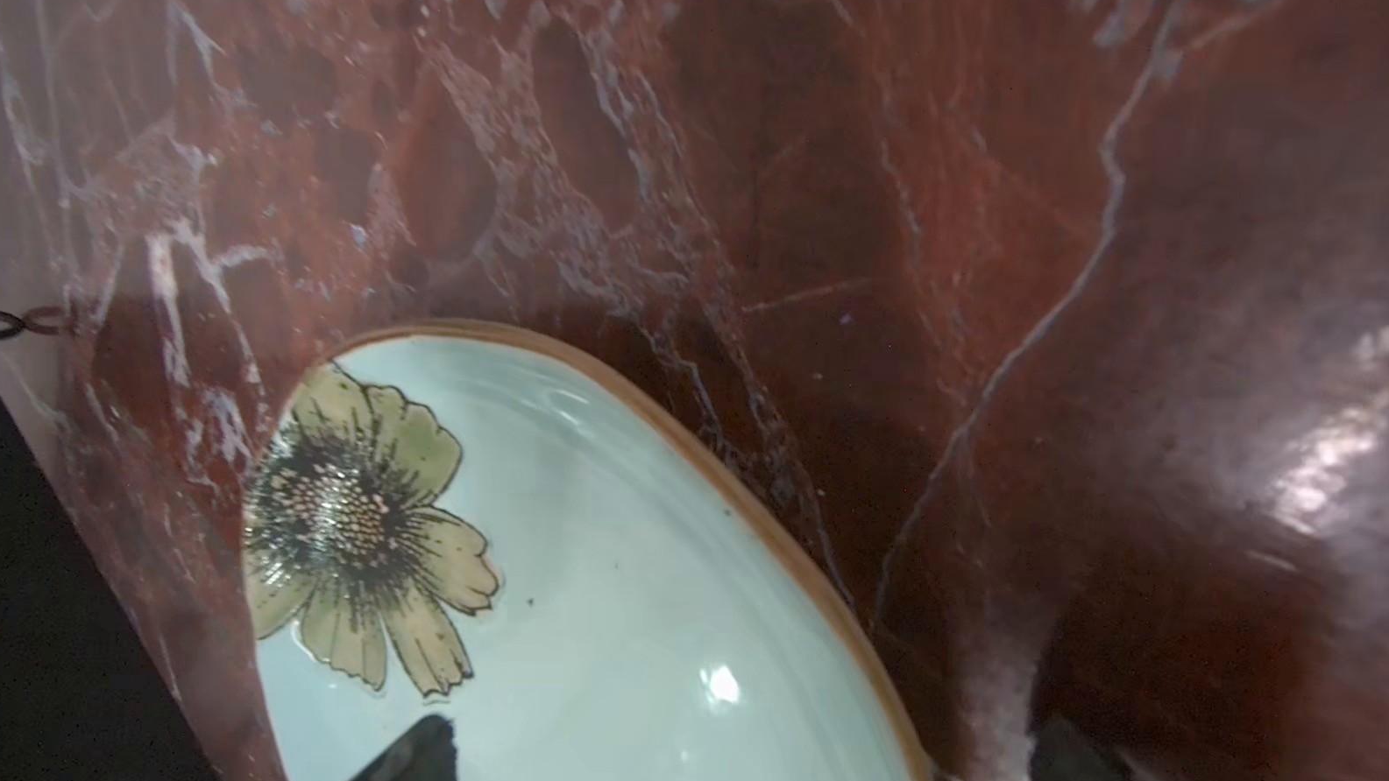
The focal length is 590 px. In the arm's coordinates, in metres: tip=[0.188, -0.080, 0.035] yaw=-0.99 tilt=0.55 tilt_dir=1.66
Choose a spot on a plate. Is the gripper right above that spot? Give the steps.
Plate: pixel (511, 560)
Where the gripper would land: (782, 670)
Error right in the picture: about -0.073 m
Error up in the picture: about 0.004 m
Picture right, in the arm's axes = (cos(yaw), sin(yaw)) = (cos(-0.99), sin(-0.99)) = (0.549, -0.836)
Picture up, in the arm's axes = (-sin(yaw), cos(yaw)) = (0.836, 0.549)
Move = error right * picture right + error up * picture up = -0.073 * (0.549, -0.836) + 0.004 * (0.836, 0.549) = (-0.037, 0.063) m
Target = tip + move = (0.188, -0.080) + (-0.037, 0.063) = (0.151, -0.017) m
Distance to move = sqrt((-0.037)^2 + 0.063^2) = 0.073 m
Lined up (within 0.02 m)? 0.073 >= 0.02, so no
